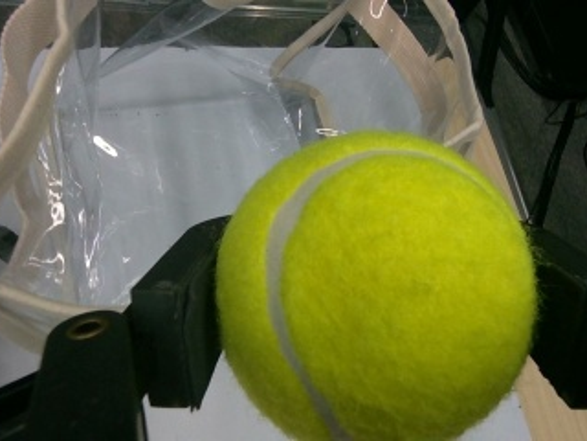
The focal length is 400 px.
Which is farther out, pixel (180, 52) or pixel (523, 89)?
pixel (523, 89)
Compute the depth of pixel (411, 278) in camera coordinates. Give it in mm. Digits only.
61
Tell me the distance from the viewpoint to pixel (199, 109). Give it in mm. Digits only.
384
Pixel (567, 278) to pixel (523, 89), how far, in mm? Digits only.
1614
how far away is pixel (576, 98) from the camera in this shot
Give it in mm. Digits only.
1384
camera to pixel (567, 278) distance pls
Give it in mm. Digits only.
68
What is the distance between the camera and pixel (452, 52), in mm? Digits only.
242
